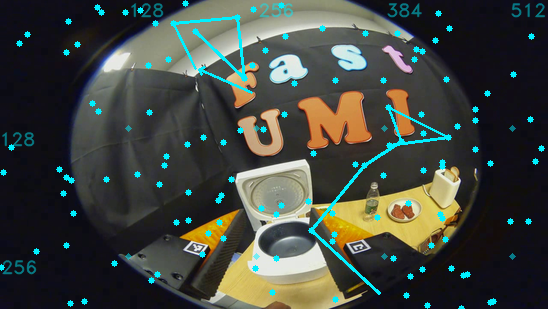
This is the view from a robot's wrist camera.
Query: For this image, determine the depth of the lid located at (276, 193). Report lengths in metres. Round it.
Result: 0.44
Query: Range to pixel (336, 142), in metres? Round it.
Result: 0.64
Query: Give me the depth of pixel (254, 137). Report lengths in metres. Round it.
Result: 0.89
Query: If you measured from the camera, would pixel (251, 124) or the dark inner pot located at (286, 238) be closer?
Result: dark inner pot located at (286, 238)
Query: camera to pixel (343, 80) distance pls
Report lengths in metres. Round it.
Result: 0.52
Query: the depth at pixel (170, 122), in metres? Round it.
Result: 0.66
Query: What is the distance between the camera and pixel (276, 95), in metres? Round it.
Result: 0.72
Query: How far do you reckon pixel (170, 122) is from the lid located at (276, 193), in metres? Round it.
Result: 0.79
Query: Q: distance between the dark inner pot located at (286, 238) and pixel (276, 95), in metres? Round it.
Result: 0.83
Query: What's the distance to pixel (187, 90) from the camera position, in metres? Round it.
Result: 0.84
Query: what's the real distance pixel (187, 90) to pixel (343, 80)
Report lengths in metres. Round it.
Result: 1.13
